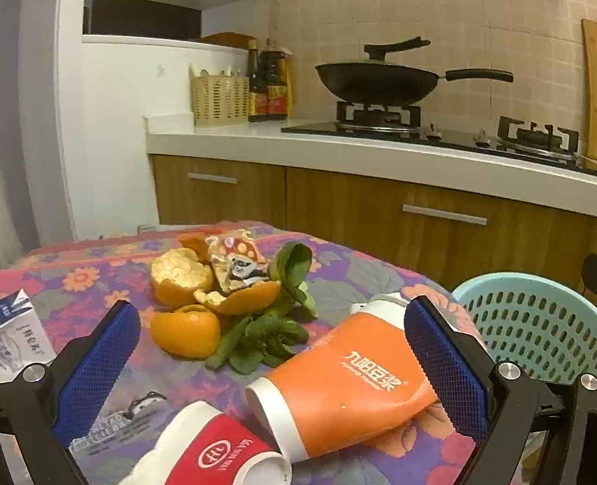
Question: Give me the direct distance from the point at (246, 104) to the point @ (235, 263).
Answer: Roughly 74.9 centimetres in a straight line.

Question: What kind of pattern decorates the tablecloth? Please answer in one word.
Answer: Floral

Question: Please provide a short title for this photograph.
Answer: Cluttered Table in a Kitchen

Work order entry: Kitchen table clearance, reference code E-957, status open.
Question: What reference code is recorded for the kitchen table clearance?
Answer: The recorded reference code is E-957.

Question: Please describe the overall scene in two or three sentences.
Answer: A table with a colourful cloth holds paper cups lying on their sides, orange peels, green leaves and some packaging. Behind it is a kitchen counter with wooden cabinets, a gas stove bearing a dark lidded pan, and bottles beside a utensil basket. Parts of a black gripper with blue pads are visible at the sides of the view.

